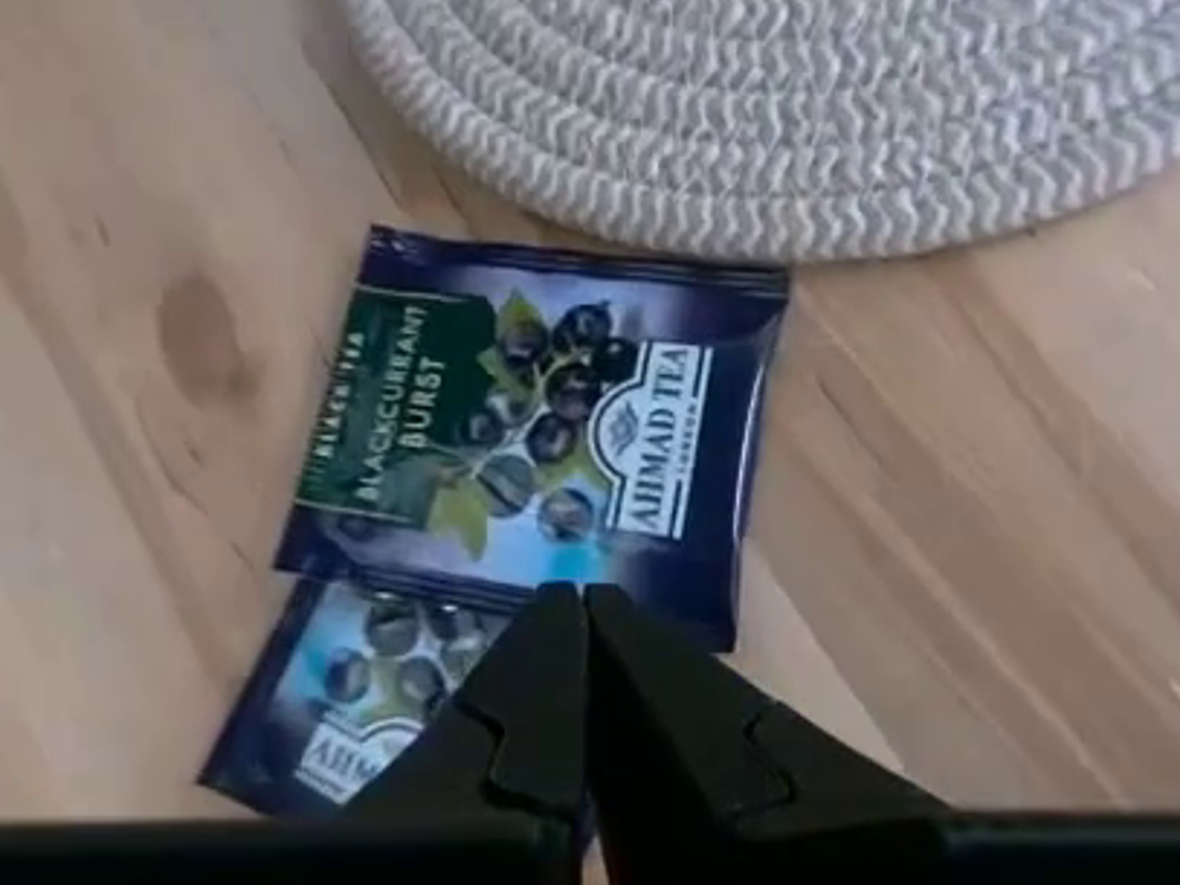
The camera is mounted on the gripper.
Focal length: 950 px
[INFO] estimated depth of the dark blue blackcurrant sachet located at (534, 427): 15.6 cm
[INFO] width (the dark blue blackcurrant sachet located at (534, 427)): 7.5 cm
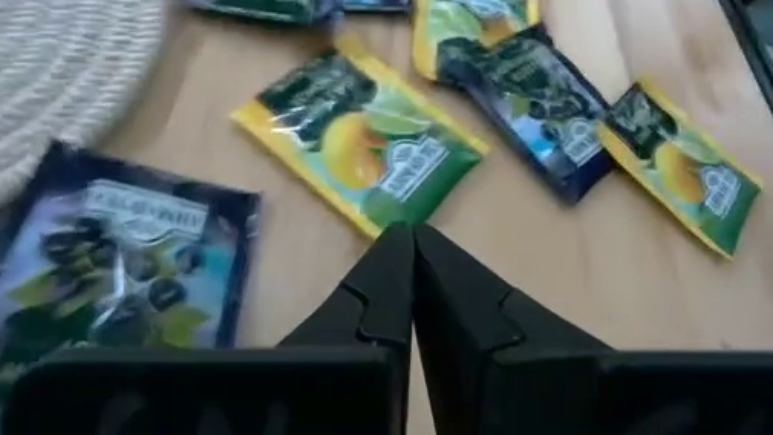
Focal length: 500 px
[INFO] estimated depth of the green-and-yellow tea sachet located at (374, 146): 18.5 cm
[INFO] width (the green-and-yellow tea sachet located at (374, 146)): 7.5 cm
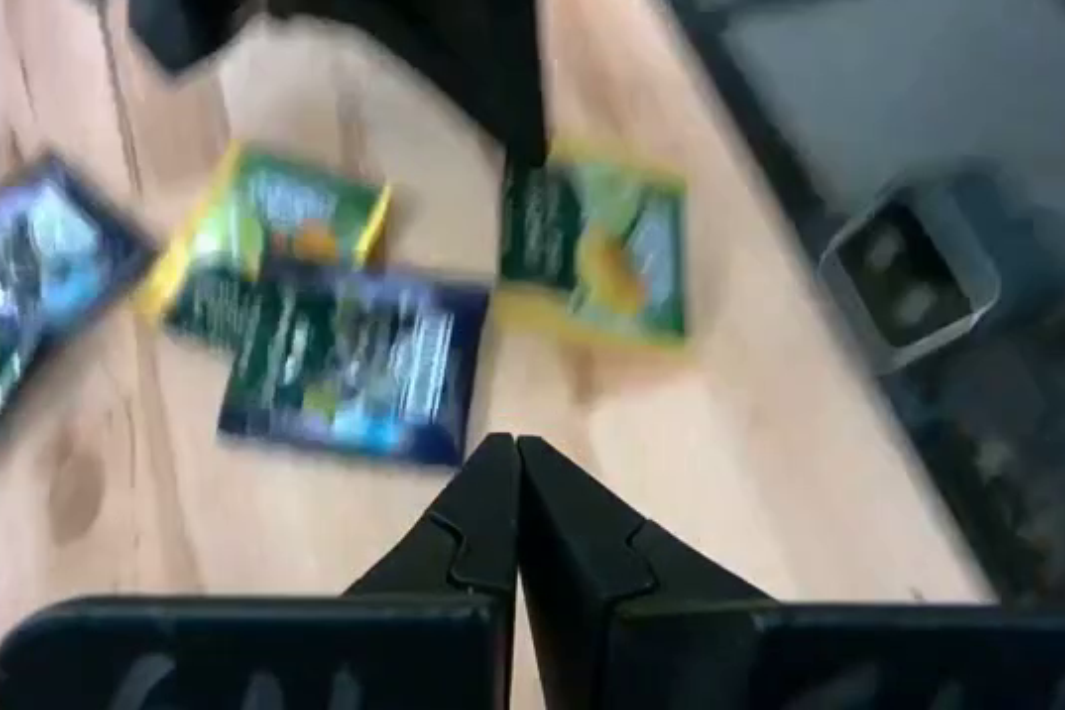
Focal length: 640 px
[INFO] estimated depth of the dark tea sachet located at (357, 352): 19.9 cm
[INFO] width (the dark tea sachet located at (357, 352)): 7.4 cm
